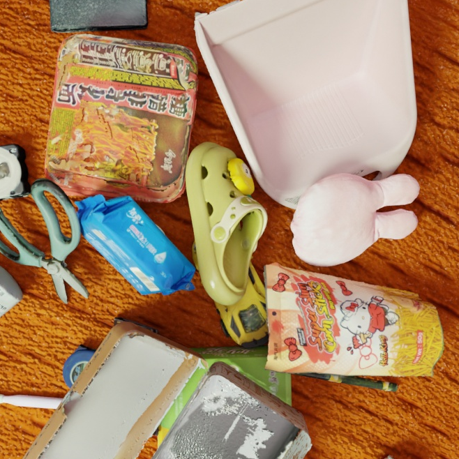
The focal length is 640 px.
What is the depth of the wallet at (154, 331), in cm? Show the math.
Opposite edges: (116, 317), (156, 434)
Real size ≈ 14.5 cm
Size in the image = √((156 - 116)² + (434 - 317)²) = 124 px
Depth = focal length × real size / size in the image = 640 × 14.5 / 124 = 74.8 cm
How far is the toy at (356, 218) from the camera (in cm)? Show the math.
Opposite edges: (291, 220), (418, 220)
Real size ≈ 15.1 cm
Size in the image = 418 - 291 = 127 px
Depth = focal length × real size / size in the image = 640 × 15.1 / 127 = 76.1 cm
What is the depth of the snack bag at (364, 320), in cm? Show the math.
Opposite edges: (267, 317), (441, 323)
Real size ≈ 20.2 cm
Size in the image = √((441 - 267)² + (323 - 317)²) = 174 px
Depth = focal length × real size / size in the image = 640 × 20.2 / 174 = 74.3 cm
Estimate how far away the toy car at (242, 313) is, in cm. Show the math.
Opposite edges: (250, 263), (256, 347)
Real size ≈ 10.2 cm
Size in the image = √((256 - 250)² + (347 - 263)²) = 84 px
Depth = focal length × real size / size in the image = 640 × 10.2 / 84 = 77.7 cm
